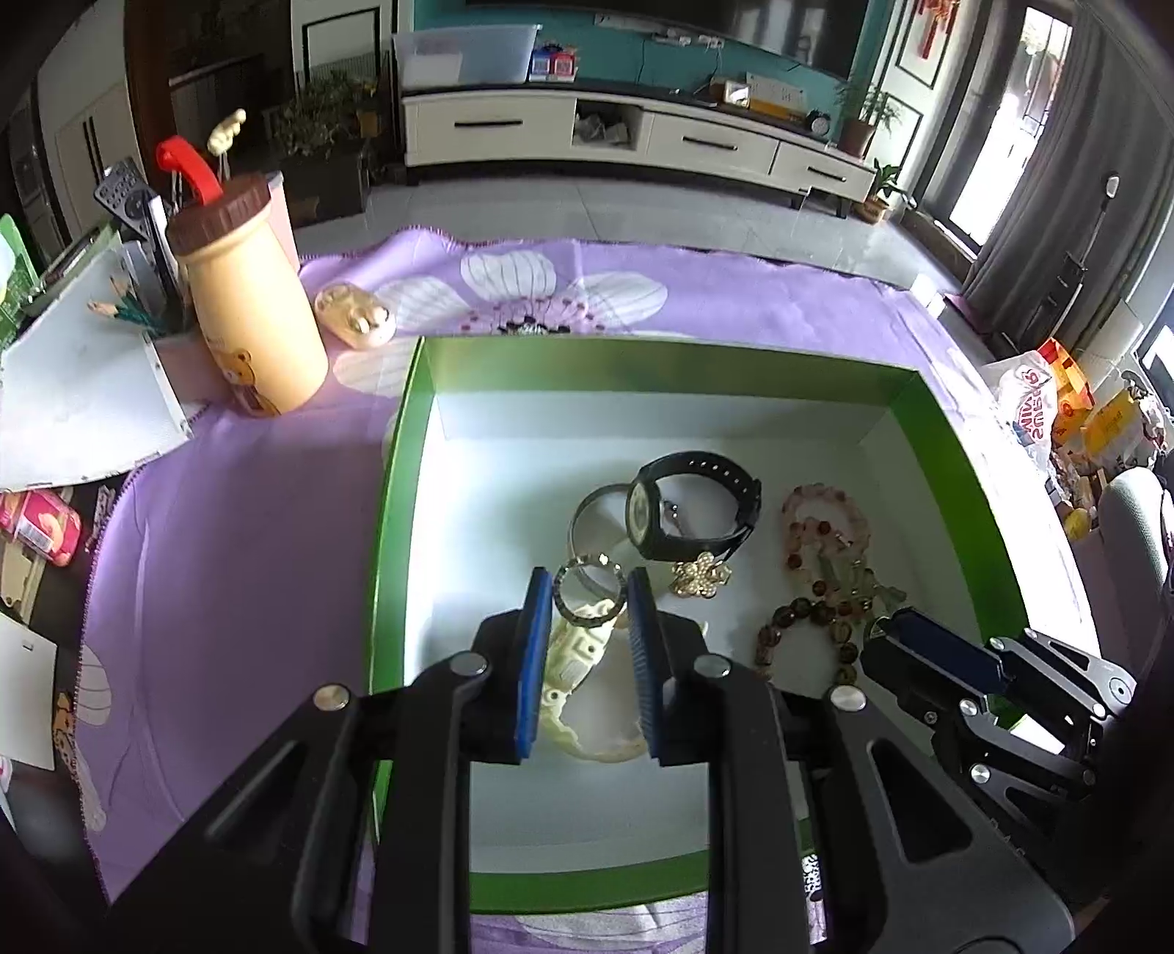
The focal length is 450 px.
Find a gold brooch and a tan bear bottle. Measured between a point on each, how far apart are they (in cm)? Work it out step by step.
Gold brooch: pixel (701, 577), depth ≈ 19.1 cm
Tan bear bottle: pixel (250, 309), depth ≈ 17.6 cm
Offset in the image plane ≈ 26.1 cm
Depth offset = 19.1 − 17.6 = 1.5 cm
Distance = √(offset in the image plane² + depth offset²) = √(26.1² + 1.5²) = 26.1 cm
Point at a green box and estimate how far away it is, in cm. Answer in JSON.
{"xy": [412, 456], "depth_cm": 16.4}
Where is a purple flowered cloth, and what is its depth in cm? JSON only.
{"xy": [221, 514], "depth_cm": 18.8}
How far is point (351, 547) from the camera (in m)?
0.194
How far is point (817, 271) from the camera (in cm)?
41.2
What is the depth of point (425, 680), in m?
0.073
